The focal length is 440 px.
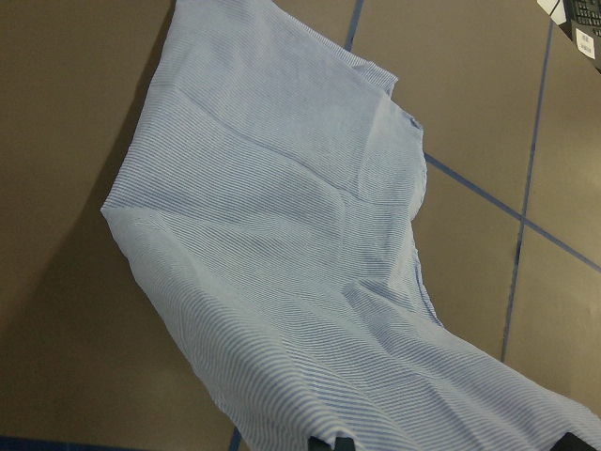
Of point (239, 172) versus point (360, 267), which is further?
point (360, 267)

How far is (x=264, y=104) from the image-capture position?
0.43m

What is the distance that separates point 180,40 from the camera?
1.311 feet

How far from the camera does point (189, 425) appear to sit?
1.276ft

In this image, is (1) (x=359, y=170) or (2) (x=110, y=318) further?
(1) (x=359, y=170)

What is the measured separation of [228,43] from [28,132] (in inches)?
7.65

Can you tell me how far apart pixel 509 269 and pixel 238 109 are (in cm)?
48.3

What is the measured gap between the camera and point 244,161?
40.2cm

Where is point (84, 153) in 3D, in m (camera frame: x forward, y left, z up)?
(0.359, 0.177, 0.061)

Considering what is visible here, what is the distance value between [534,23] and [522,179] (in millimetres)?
287

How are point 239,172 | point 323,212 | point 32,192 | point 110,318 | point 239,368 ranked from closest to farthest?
1. point 239,368
2. point 32,192
3. point 110,318
4. point 239,172
5. point 323,212

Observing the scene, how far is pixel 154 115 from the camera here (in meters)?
0.38

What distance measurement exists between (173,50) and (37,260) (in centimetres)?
21.4

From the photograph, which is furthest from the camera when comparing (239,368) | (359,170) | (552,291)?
(552,291)

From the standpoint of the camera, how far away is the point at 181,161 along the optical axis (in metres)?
0.38

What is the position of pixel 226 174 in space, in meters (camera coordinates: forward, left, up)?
(0.391, 0.066, 0.048)

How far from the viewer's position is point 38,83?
0.34m

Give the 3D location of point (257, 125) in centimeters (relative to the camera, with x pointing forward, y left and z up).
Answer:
(42.2, 4.2, 9.9)

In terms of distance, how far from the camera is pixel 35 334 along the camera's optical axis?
331 millimetres

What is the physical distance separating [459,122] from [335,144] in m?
0.25

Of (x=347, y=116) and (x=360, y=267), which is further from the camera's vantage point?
(x=347, y=116)

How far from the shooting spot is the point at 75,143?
1.166ft

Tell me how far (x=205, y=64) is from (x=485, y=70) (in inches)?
18.07
